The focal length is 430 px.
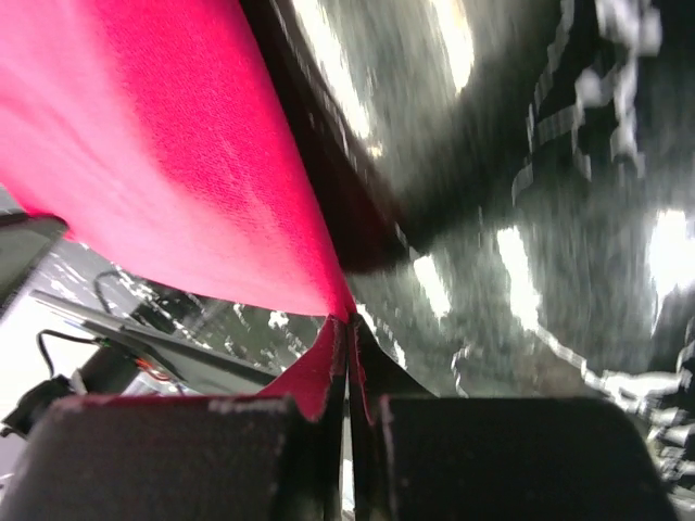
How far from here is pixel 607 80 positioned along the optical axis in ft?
0.233

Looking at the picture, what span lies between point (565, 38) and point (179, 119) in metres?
0.095

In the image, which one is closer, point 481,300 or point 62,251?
point 481,300

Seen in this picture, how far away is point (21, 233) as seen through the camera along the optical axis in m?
0.239

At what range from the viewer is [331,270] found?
13.7cm

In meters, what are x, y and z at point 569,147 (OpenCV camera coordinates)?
(0.043, -0.023, 0.083)

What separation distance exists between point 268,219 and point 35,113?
0.336 ft

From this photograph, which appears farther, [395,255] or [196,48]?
[395,255]

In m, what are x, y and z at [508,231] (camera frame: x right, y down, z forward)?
(0.039, -0.008, 0.106)

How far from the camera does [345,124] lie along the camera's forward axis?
105 mm

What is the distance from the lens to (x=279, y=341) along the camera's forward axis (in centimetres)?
25.5

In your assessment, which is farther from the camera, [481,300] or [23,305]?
[23,305]

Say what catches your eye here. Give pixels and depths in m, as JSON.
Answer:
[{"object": "cloth", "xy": [164, 163], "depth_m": 0.137}]

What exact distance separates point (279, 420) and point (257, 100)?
3.30 inches

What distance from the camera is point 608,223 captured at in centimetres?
9.0

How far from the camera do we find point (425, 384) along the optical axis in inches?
7.92

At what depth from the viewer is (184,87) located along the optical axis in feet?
0.347

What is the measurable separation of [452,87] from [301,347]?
189 mm
